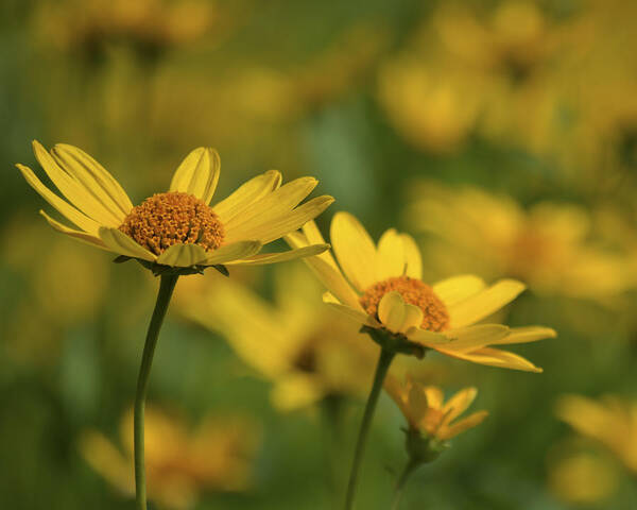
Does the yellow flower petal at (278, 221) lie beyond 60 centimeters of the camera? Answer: no
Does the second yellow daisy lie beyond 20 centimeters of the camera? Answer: yes
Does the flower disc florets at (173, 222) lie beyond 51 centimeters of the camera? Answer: no
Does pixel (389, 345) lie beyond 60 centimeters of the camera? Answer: no
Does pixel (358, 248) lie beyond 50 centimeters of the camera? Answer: no
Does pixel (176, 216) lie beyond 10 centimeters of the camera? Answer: yes
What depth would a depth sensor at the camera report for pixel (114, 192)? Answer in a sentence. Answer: I'd say 26.3 centimeters.
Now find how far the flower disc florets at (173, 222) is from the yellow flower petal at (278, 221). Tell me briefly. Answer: Around 2.1 centimeters.
